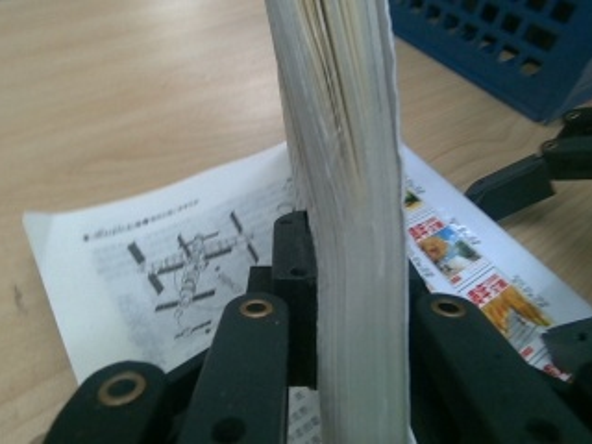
The point at [24, 185] is how far from the point at [435, 261]? Report lengths in m. No need to be exact.
Answer: Close to 0.21 meters.
For this image, determine the depth of the inner page near [171, 269]. Report lengths in m. No need to be exact.
Answer: It's about 0.17 meters away.
